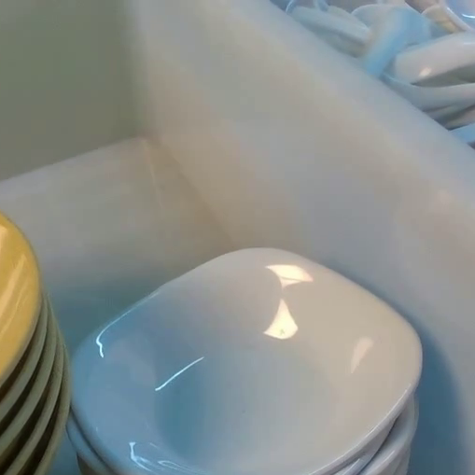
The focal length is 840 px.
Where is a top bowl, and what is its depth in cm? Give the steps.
Location: (244, 381)
Opposite edges: (114, 469), (373, 296)
Apparent size = √((373 − 114)² + (469 − 296)²) = 311 px
Actual size ≈ 12.4 cm
Distance = focal length × actual size ÷ apparent size = 840 × 12.4 ÷ 311 = 33.5 cm
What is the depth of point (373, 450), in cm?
29.4
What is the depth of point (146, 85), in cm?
58.0
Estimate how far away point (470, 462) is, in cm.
31.2
